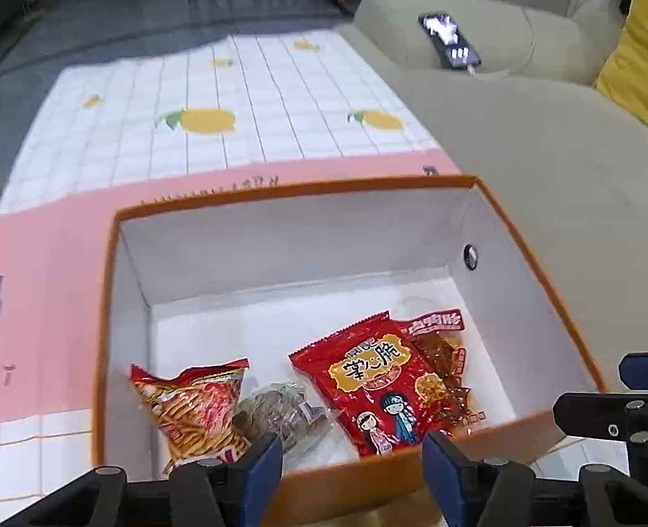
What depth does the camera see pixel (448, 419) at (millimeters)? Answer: Close to 305 millimeters.
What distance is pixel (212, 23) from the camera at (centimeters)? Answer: 215.2 centimeters.
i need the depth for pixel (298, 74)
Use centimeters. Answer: Somewhere near 73.7 centimeters.
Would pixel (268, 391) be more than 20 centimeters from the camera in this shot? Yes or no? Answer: Yes.
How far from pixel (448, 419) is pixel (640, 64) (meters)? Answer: Estimated: 0.912 meters.
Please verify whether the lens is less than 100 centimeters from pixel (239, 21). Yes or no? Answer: No.
